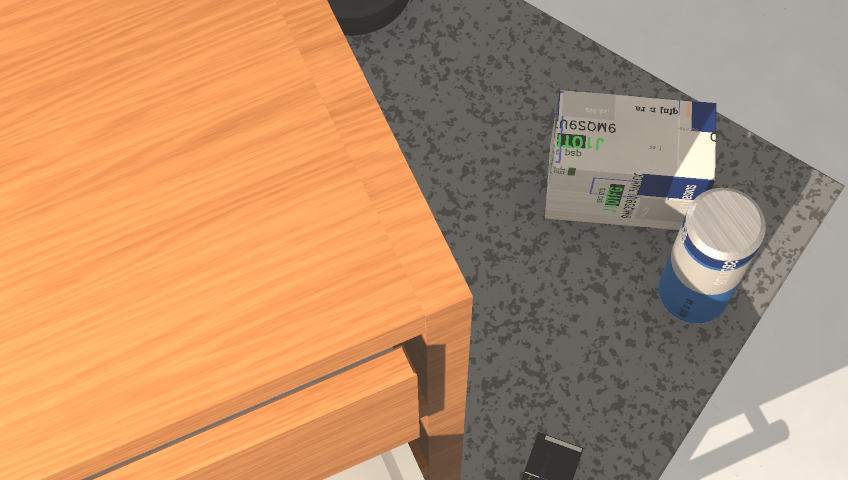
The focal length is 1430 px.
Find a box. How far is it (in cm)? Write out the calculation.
Pixel: (629, 159)
Edges: (550, 154), (714, 168)
Apparent size = √((714 − 550)² + (168 − 154)²) = 165 px
True size ≈ 11.5 cm
Distance from the camera = focal length × true size / apparent size = 1430 × 11.5 / 165 = 99.7 cm
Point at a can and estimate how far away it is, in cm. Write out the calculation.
Pixel: (711, 254)
Edges: (676, 239), (744, 273)
Apparent size = √((744 − 676)² + (273 − 239)²) = 76 px
True size ≈ 5.1 cm
Distance from the camera = focal length × true size / apparent size = 1430 × 5.1 / 76 = 96.0 cm
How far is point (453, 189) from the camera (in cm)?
110.5
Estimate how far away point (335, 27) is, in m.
0.525
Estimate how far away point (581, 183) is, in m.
1.030
